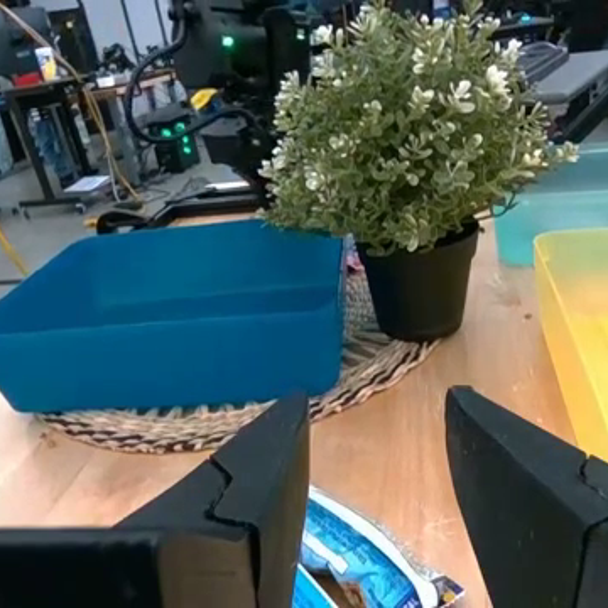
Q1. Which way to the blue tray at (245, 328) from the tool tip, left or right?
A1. left

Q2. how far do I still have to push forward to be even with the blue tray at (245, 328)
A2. 0.21 metres

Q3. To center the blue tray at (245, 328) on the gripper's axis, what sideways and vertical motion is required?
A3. left by 0.06 metres and down by 0.07 metres

